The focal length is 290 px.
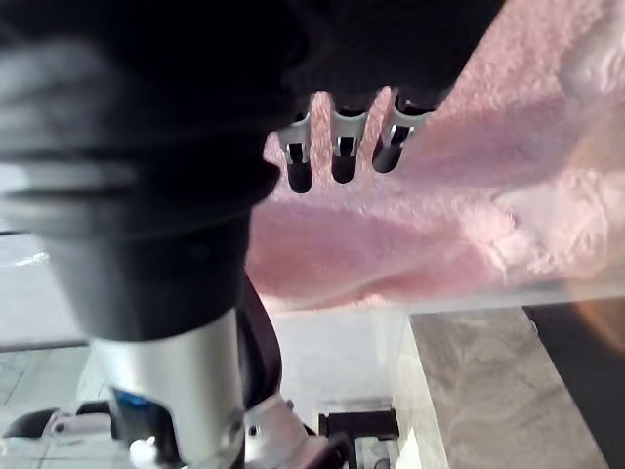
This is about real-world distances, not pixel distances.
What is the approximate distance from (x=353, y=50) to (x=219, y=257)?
0.046m

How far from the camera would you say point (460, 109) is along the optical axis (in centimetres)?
18.0

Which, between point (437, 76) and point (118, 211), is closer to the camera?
point (118, 211)

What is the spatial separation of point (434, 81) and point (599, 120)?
20.0 cm

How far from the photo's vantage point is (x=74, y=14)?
0.107ft

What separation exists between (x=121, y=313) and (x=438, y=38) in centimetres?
8.0

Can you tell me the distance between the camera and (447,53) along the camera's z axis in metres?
0.064

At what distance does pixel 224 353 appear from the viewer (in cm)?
6.6

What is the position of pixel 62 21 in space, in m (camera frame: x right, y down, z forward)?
(-0.028, -0.026, 0.033)

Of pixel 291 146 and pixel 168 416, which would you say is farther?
pixel 291 146

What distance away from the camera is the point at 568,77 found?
169mm

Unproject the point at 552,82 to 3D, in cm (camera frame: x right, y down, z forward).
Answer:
(14.5, -9.5, 17.1)

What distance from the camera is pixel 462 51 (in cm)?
6.5

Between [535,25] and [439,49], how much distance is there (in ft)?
0.486

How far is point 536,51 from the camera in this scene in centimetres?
16.0

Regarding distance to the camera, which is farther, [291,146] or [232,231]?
[291,146]

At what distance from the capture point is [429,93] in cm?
7.6

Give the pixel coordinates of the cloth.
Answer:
(419, 225)
